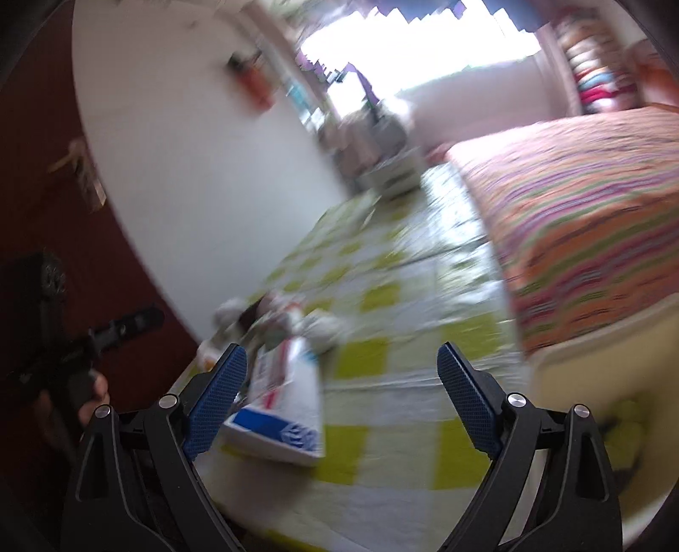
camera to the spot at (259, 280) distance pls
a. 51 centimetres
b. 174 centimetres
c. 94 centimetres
c
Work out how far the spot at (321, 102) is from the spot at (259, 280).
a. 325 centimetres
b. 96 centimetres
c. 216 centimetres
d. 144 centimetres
d
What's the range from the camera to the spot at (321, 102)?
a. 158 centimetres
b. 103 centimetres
a
